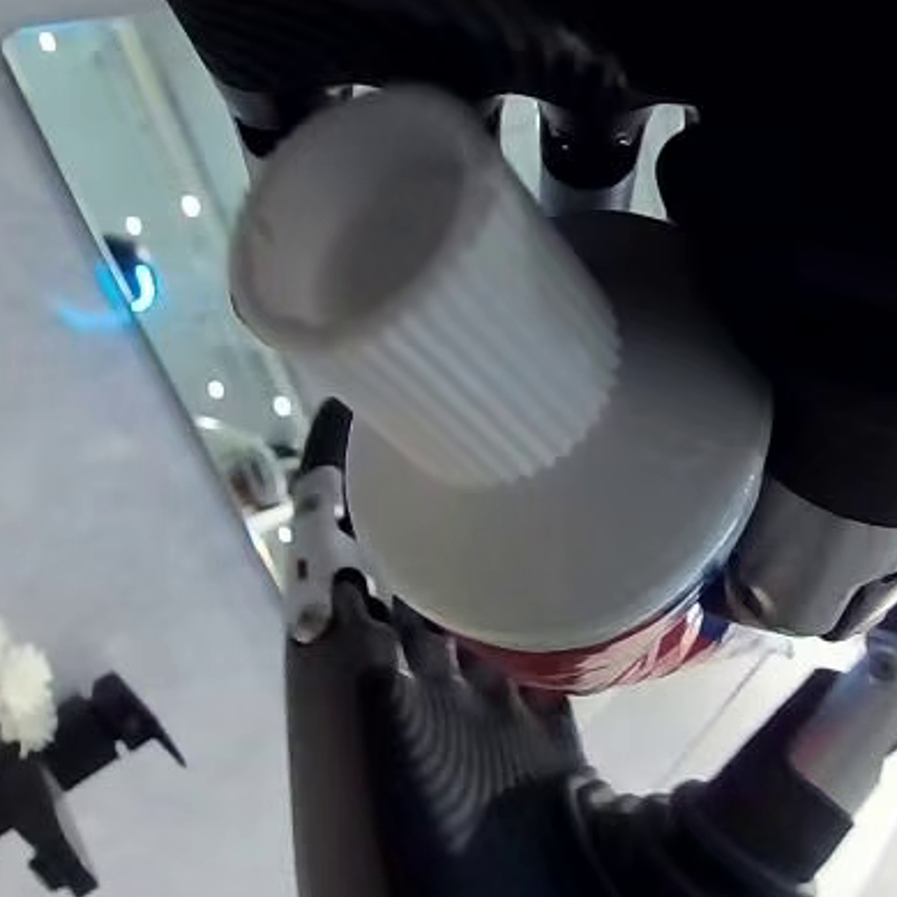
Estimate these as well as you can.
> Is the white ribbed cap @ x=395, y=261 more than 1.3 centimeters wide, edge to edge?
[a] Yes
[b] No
[a] Yes
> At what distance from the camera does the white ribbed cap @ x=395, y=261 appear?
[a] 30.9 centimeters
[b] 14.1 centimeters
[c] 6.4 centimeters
[c] 6.4 centimeters
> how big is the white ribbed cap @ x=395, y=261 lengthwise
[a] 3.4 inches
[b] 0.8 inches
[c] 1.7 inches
[c] 1.7 inches
